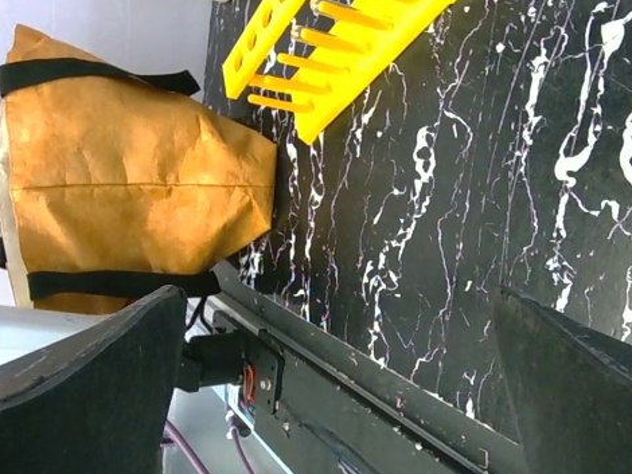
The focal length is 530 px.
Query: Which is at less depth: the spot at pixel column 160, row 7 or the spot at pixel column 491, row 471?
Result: spot at pixel column 491, row 471
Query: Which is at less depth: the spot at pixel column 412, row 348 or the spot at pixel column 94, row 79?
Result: spot at pixel column 412, row 348
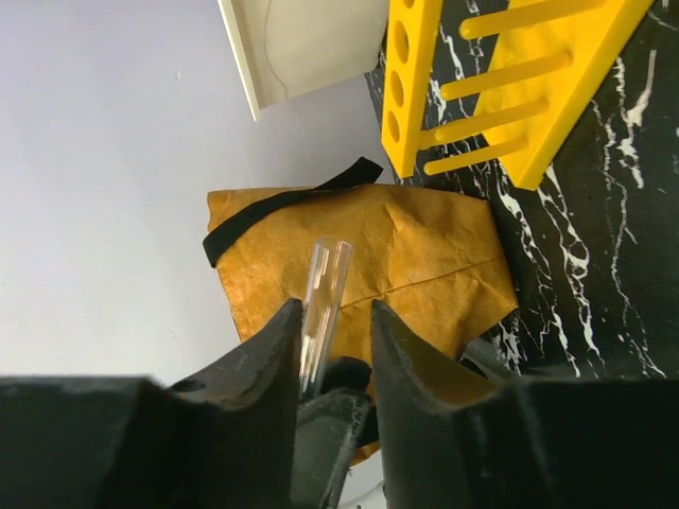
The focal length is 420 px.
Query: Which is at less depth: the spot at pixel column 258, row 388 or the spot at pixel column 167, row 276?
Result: spot at pixel column 258, row 388
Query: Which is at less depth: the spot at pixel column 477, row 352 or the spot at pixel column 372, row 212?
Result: spot at pixel column 372, row 212
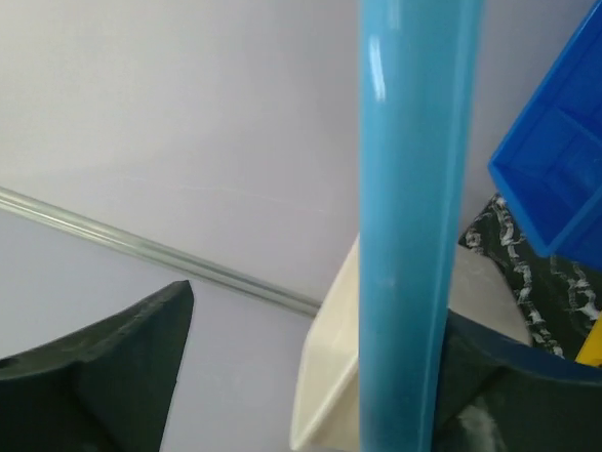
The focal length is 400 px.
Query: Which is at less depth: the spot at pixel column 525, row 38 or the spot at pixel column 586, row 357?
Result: spot at pixel column 586, row 357
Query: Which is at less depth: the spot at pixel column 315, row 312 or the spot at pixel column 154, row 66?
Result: spot at pixel column 154, row 66
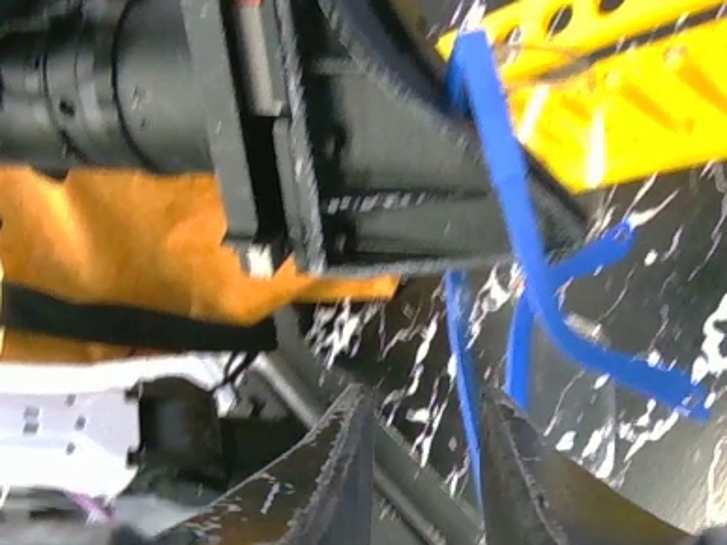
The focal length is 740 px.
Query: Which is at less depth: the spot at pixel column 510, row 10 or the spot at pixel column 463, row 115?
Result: spot at pixel column 463, row 115
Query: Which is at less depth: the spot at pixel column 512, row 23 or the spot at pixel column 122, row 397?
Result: spot at pixel column 512, row 23
